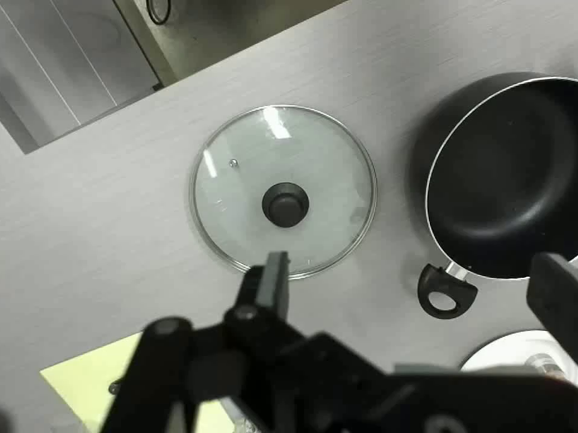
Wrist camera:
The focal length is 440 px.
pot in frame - Yes.
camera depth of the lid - 600 mm.
